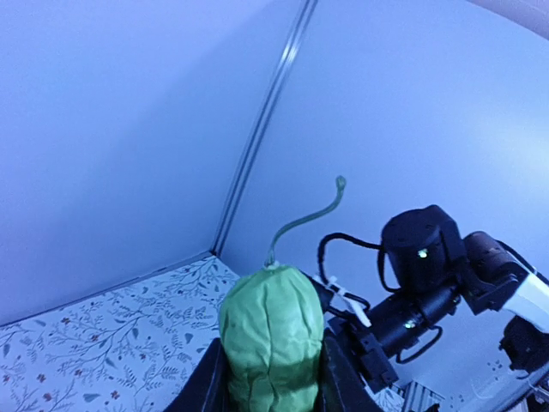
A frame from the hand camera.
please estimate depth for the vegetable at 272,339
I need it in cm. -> approximately 7.2 cm
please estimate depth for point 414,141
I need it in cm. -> approximately 59.0 cm
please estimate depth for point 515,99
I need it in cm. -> approximately 45.0 cm
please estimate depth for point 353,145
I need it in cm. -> approximately 66.9 cm
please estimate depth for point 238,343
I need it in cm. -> approximately 7.3 cm
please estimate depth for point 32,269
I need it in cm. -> approximately 41.5 cm
